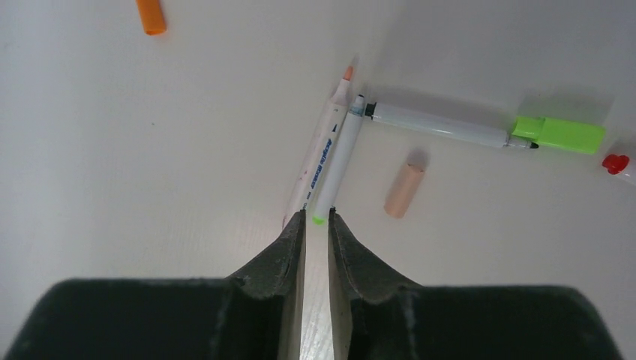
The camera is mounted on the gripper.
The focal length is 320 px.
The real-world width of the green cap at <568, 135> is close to 0.013 m.
